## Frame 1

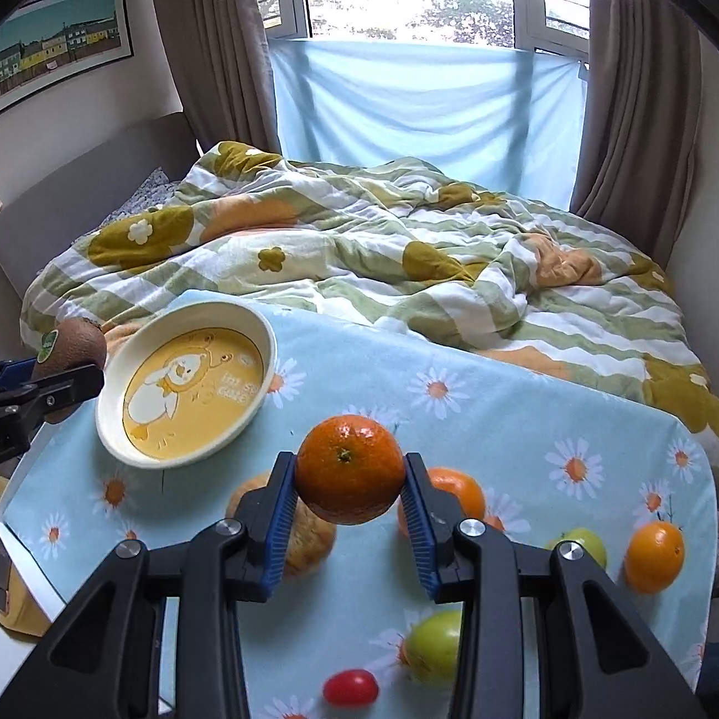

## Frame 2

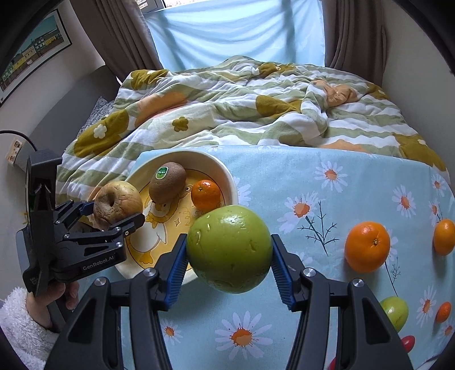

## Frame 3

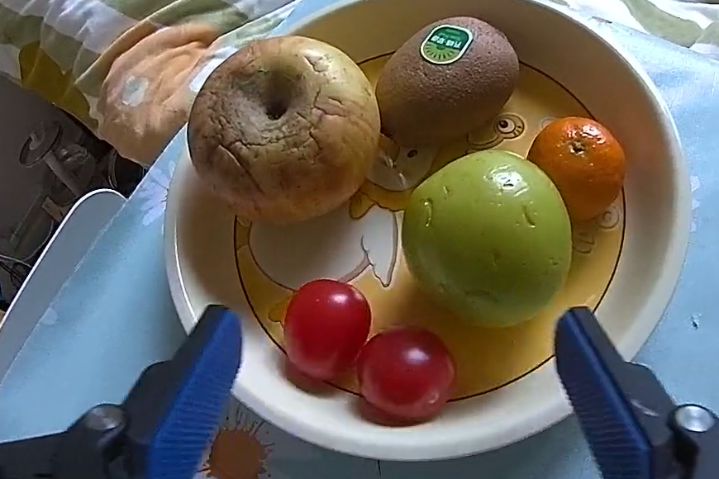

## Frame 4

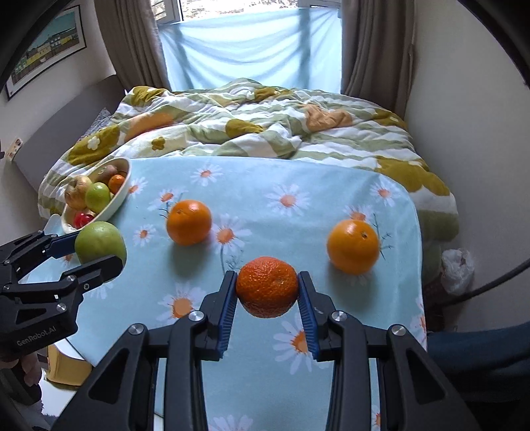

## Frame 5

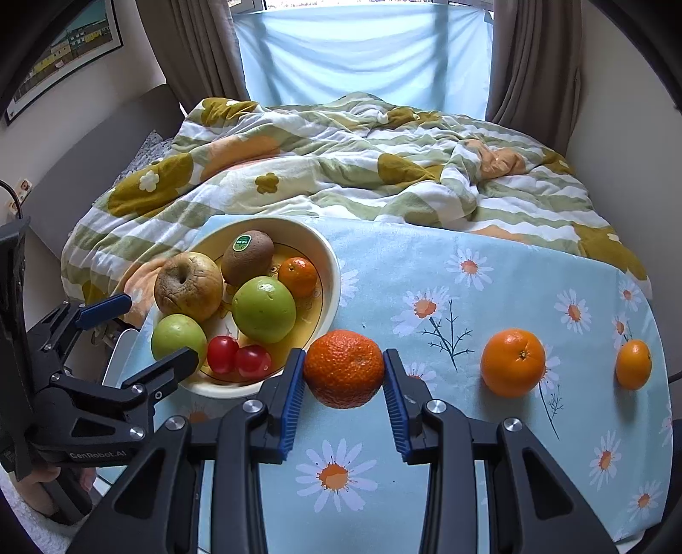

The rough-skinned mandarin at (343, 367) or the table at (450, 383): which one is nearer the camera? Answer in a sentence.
Of the rough-skinned mandarin at (343, 367) and the table at (450, 383), the camera is closer to the rough-skinned mandarin.

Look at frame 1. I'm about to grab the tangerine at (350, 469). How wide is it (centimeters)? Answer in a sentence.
Side to side, the width of the tangerine at (350, 469) is about 3.4 cm.

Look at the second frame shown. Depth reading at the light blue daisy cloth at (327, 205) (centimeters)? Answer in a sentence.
As far as I can tell, the light blue daisy cloth at (327, 205) is 20.2 cm from the camera.

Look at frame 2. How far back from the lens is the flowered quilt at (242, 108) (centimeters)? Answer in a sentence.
The estimated depth of the flowered quilt at (242, 108) from the camera is 59.1 cm.

